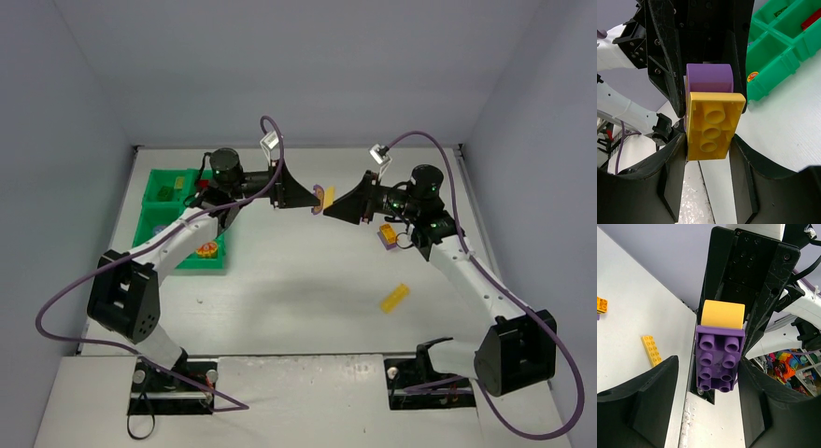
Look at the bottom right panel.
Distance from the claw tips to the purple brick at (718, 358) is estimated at 0.02 m.
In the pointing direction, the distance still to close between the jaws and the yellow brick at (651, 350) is 0.20 m.
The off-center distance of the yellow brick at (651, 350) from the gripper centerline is 0.16 m to the left.
